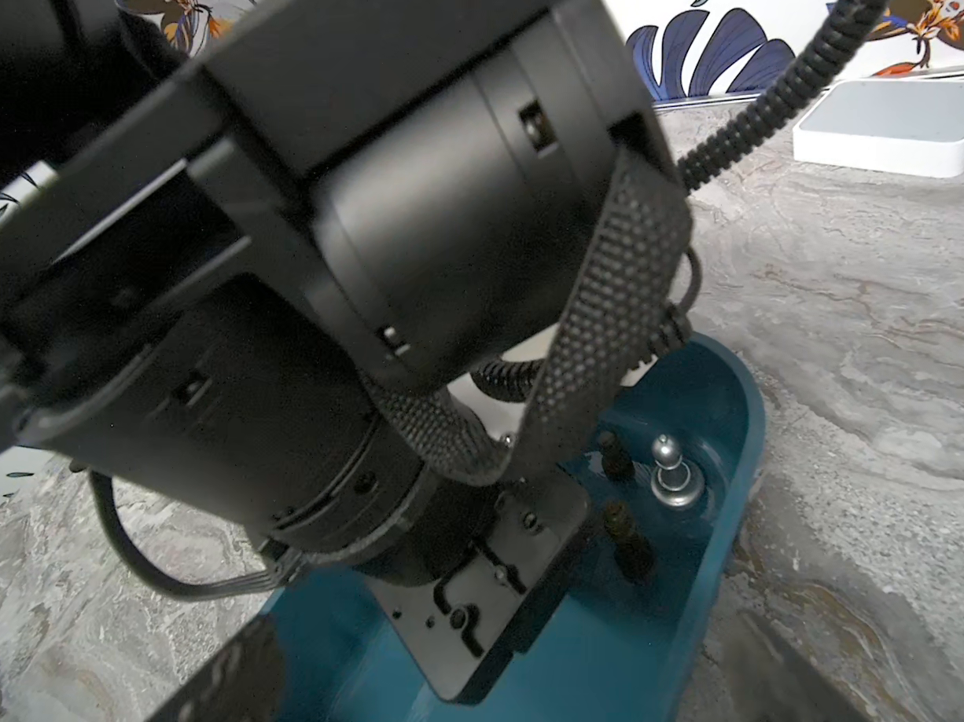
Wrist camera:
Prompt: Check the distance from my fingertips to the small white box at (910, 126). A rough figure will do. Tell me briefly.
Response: Something like 40 cm.

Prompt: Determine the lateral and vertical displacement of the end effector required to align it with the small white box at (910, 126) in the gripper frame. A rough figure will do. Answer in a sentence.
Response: The gripper should go 26 cm to the right and 5 cm up.

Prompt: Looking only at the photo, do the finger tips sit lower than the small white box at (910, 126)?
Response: Yes.

